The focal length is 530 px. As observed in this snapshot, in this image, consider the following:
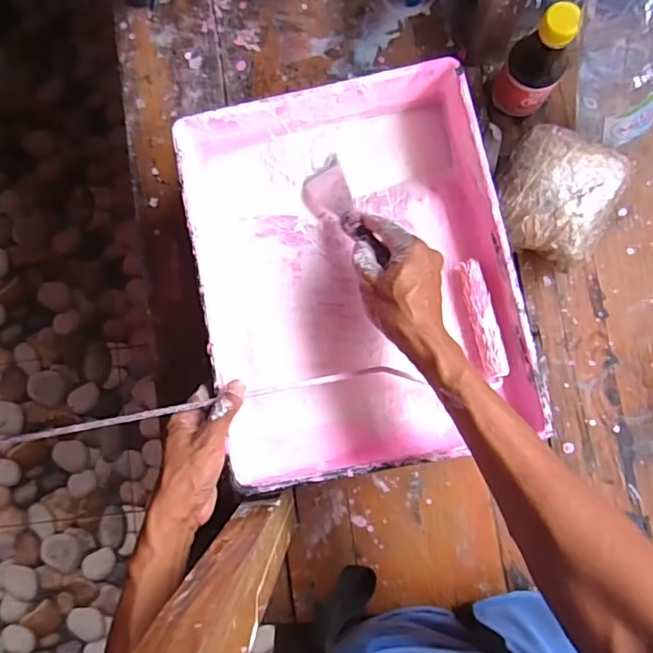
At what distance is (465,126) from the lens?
48.5cm

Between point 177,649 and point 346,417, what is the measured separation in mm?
262

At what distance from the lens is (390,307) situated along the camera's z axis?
41.0cm

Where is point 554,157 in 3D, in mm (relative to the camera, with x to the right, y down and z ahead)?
(204, -152, 476)

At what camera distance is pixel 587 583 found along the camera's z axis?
1.045 feet

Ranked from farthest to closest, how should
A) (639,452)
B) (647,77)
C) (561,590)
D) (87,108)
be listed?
(87,108)
(639,452)
(647,77)
(561,590)

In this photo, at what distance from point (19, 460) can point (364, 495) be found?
1120 mm

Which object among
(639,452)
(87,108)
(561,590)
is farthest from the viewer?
(87,108)

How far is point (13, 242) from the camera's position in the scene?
1364 millimetres

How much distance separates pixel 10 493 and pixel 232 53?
48.95 inches

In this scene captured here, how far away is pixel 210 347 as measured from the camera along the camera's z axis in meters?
0.469

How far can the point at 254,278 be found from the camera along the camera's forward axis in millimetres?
517

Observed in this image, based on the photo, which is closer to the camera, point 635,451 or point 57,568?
point 635,451

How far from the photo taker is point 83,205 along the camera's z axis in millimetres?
1340

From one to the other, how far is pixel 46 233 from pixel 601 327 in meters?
1.306

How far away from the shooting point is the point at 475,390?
0.380 metres

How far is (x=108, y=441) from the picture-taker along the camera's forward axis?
1.310 meters

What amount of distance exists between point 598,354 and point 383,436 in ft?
0.781

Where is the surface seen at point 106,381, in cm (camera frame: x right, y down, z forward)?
(-55.7, 13.6, 133.6)

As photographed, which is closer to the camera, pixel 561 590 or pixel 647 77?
pixel 561 590

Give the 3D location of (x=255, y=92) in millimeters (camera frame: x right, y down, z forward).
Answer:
(-80, -262, 580)

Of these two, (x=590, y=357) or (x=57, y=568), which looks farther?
(x=57, y=568)

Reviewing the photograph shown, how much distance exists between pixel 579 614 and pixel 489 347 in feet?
0.707
